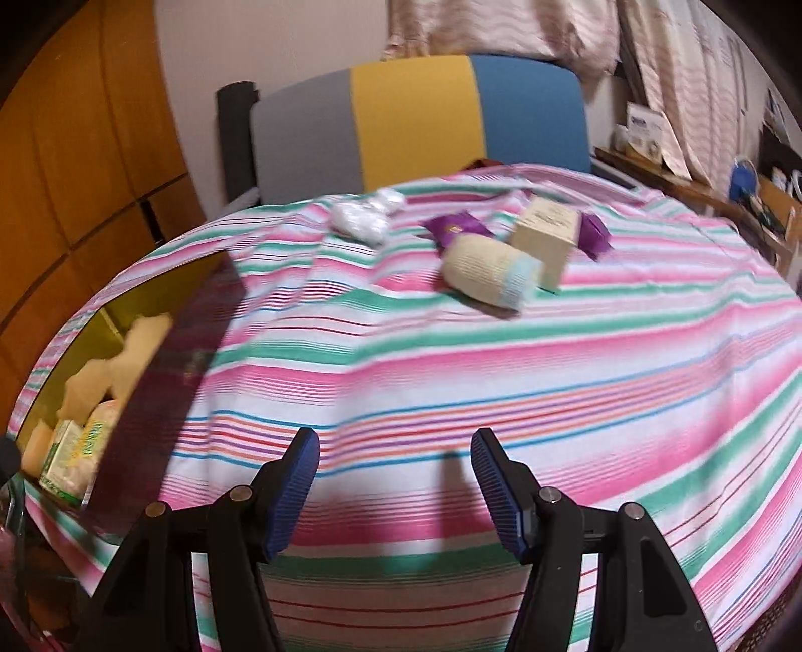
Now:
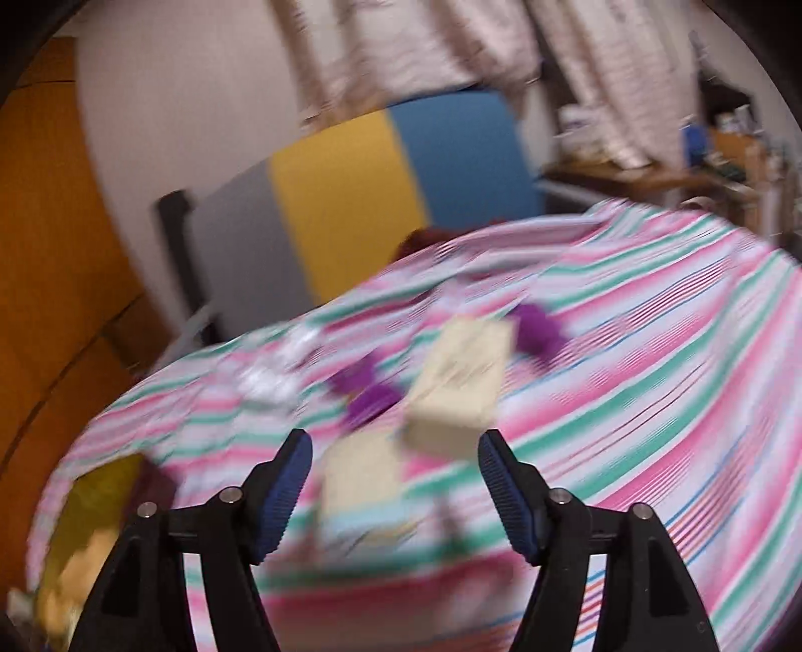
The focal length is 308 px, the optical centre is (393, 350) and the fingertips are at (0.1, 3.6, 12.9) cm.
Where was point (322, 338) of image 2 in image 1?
[404, 204]
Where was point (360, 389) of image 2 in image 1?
[460, 225]
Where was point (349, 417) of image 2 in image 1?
[449, 242]
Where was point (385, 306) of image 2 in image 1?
[460, 194]
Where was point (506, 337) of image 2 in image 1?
[577, 218]
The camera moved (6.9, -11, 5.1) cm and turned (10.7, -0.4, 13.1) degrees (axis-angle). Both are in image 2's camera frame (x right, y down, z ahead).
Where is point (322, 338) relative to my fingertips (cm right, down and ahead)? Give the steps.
Same point in image 1: (404, 204)
Lens distortion: too large to triangulate
Depth ~ 37.3 cm
Right of the camera ~ -8.8 cm
Down from the camera ~ -1.5 cm
From the fingertips = (right, down, depth) - fingertips = (-8.8, -1.5, 37.3) - (0.1, 3.6, 12.9) = (-8.9, -5.1, 24.4) cm
Between the fingers? no
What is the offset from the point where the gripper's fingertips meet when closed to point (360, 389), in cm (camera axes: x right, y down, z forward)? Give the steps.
Same point in image 1: (460, 225)
Lens distortion: too large to triangulate
Depth ~ 24.0 cm
Right of the camera = (x - centre x) * depth / focal length = (360 - 393) * 24.0 / 308 = -2.6 cm
Down from the camera = (y - centre y) * depth / focal length = (389 - 350) * 24.0 / 308 = 3.0 cm
From the fingertips = (right, down, depth) - fingertips = (-2.6, 3.0, 24.0) - (0.1, 3.6, 12.9) = (-2.7, -0.6, 11.1) cm
Between the fingers? no
